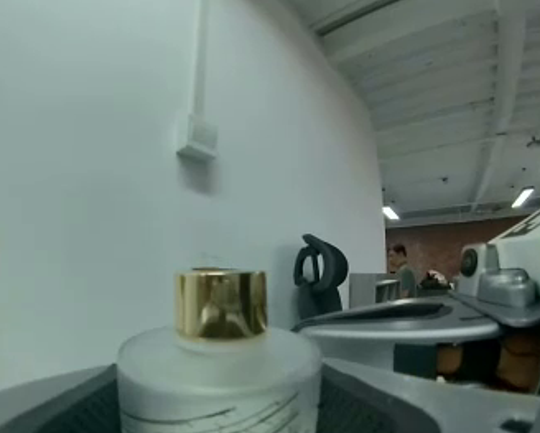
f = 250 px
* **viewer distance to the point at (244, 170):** 649 millimetres
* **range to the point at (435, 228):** 5443 millimetres
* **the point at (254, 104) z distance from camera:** 724 millimetres
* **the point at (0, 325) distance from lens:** 201 millimetres
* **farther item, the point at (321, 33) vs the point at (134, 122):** the point at (321, 33)
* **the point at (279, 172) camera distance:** 774 millimetres
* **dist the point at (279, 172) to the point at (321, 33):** 1392 millimetres
